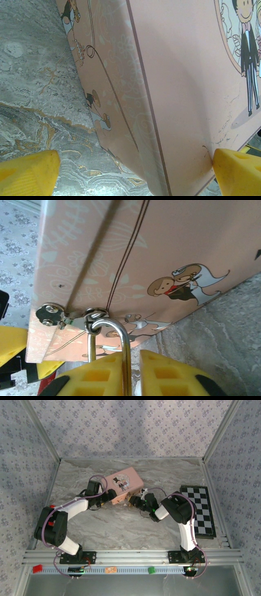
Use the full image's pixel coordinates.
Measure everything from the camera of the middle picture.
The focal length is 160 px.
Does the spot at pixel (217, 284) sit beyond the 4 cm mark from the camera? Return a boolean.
true
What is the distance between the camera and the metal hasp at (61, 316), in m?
0.080 m
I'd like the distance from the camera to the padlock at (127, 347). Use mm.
81 mm
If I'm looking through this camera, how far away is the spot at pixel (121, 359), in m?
0.079 m
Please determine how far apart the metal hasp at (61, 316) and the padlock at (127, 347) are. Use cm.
3.7 cm
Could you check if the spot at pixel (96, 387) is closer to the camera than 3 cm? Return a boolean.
false
